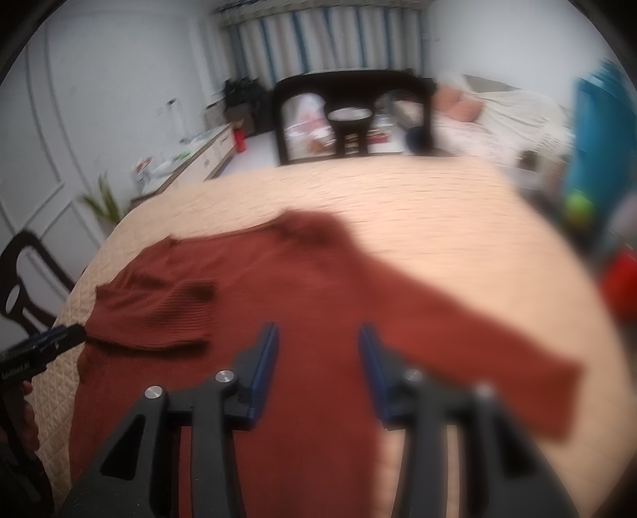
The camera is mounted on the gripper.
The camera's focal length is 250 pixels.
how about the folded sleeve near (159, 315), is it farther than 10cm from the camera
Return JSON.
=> {"answer": true}
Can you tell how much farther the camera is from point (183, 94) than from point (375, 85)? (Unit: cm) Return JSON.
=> {"answer_cm": 147.8}
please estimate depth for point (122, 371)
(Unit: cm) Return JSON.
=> {"answer_cm": 18.0}
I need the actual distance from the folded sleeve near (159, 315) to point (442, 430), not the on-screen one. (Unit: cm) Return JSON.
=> {"answer_cm": 25.4}
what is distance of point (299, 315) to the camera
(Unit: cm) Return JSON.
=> {"answer_cm": 20.7}
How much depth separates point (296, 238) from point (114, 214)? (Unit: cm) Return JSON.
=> {"answer_cm": 91.9}
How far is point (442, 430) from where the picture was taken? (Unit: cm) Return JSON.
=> {"answer_cm": 4.8}
